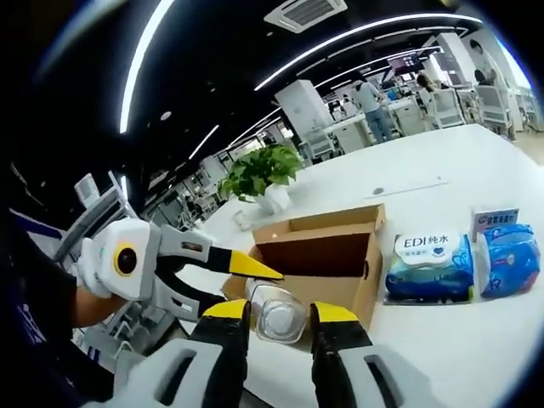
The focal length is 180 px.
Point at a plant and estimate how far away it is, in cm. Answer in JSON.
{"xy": [267, 166], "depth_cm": 71.1}
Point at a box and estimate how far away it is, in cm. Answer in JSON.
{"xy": [327, 255], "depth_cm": 33.6}
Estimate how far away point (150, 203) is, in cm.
484.7
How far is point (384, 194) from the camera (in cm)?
47.2
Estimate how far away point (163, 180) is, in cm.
500.9
